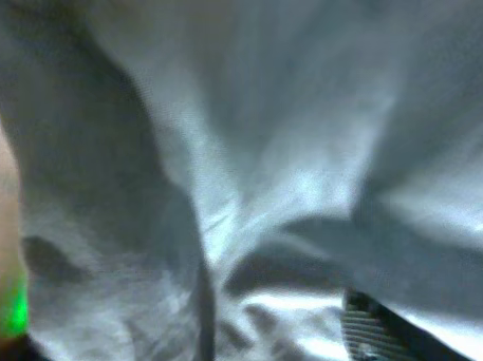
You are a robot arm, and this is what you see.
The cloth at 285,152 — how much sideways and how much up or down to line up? 2.1 cm right, then 3.5 cm up.
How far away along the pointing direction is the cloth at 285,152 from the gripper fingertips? 3.4 cm.
